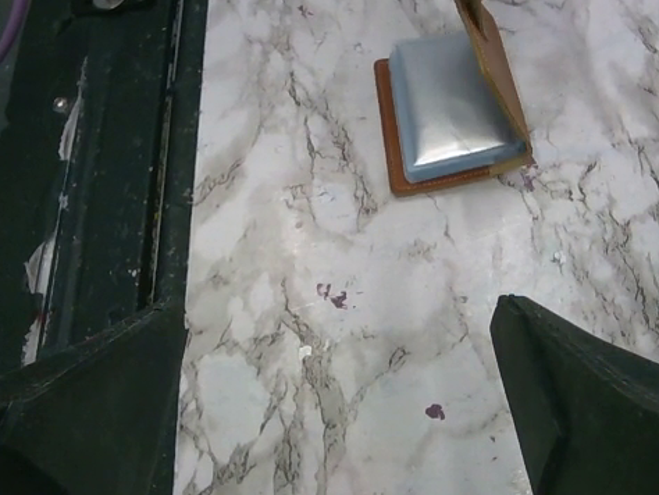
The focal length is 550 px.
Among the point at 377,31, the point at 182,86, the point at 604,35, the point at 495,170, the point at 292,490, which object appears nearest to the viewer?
the point at 292,490

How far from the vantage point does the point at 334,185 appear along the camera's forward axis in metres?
0.335

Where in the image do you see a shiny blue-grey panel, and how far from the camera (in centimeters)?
[451, 111], 30.7 centimeters

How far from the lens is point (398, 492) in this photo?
26.3 cm

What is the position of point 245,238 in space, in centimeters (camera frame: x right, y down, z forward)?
(-5.1, -0.6, 33.6)

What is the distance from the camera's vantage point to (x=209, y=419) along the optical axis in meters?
0.299

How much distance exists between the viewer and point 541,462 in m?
0.118

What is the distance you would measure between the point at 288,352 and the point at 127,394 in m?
0.189

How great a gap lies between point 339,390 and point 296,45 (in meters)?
0.240

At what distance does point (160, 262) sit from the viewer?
348 mm

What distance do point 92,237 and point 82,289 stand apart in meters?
0.036

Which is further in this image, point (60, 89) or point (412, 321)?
point (60, 89)

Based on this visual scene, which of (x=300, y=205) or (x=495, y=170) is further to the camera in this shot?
(x=300, y=205)

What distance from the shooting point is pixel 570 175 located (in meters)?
0.302

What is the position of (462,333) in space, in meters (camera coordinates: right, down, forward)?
(0.070, 0.045, 0.285)

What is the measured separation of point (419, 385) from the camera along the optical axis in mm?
280

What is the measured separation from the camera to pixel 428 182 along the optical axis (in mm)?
312

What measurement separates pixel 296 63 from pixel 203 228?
0.437ft
